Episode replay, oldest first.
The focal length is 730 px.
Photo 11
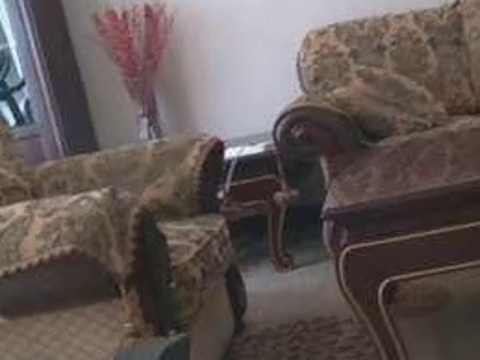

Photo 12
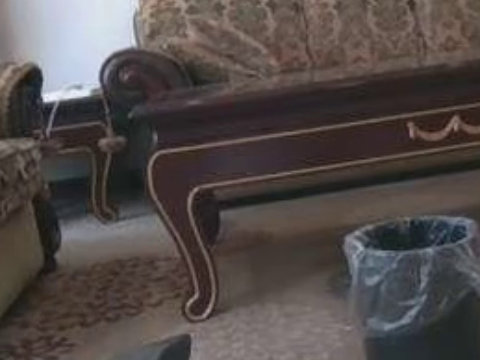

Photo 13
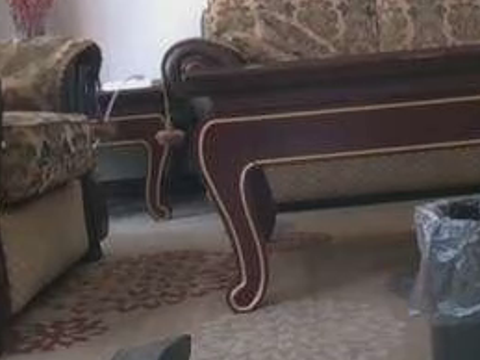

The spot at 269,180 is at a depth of 250 centimeters.
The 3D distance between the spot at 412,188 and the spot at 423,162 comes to 15 centimeters.
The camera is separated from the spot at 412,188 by 265 centimeters.
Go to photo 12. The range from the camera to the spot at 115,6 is 363 centimeters.
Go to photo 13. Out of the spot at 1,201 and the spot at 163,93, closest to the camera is the spot at 1,201.
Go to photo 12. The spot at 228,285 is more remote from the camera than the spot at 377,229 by 65 centimeters.
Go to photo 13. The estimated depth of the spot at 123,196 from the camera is 354 centimeters.
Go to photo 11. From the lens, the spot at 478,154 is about 185 centimeters away.
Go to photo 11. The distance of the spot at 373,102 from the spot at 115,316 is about 164 centimeters.
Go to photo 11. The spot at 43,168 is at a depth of 241 centimeters.
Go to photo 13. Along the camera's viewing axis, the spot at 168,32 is 354 centimeters out.
